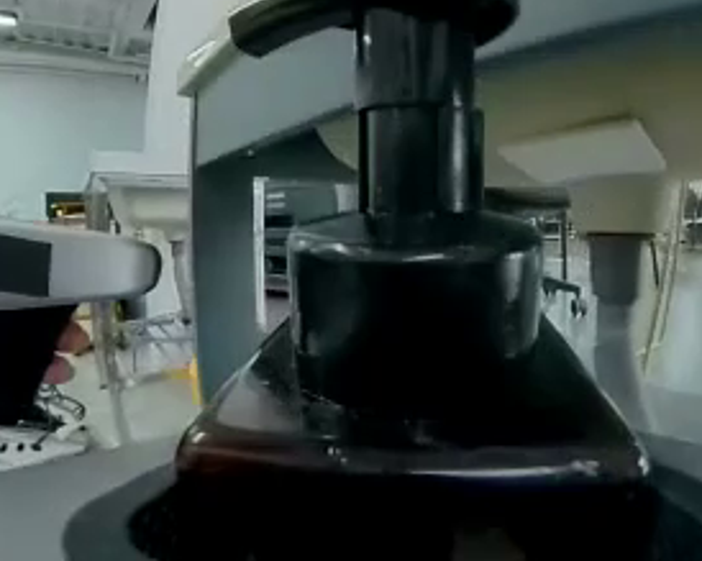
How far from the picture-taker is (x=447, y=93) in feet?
0.27

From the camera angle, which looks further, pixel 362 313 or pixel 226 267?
pixel 226 267

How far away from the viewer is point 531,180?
0.798 ft

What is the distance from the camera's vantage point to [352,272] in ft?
0.27

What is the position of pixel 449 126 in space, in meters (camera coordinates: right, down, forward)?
(0.023, -0.036, 0.084)

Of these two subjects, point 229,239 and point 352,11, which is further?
point 229,239

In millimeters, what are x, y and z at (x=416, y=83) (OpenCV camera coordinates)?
(14, -46, 81)

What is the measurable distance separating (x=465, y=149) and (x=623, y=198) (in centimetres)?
19.7

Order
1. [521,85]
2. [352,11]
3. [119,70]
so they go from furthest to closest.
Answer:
[119,70] > [521,85] > [352,11]

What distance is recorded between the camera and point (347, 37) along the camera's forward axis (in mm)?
171

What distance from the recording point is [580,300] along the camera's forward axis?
3.761 feet

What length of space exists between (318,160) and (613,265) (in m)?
0.33

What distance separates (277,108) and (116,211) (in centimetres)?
93.8

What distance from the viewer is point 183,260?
128.8 centimetres

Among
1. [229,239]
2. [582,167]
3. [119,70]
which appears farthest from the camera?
[119,70]

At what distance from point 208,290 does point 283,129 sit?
7.81 inches

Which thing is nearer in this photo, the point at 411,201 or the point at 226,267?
the point at 411,201

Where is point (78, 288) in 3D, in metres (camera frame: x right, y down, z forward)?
(-0.105, 0.005, 0.138)

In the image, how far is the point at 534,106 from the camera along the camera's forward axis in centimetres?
14.9

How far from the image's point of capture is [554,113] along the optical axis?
151 mm

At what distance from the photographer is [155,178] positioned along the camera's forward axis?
2.962ft

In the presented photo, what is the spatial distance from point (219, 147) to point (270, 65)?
103 millimetres

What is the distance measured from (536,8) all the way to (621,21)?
2.9 cm
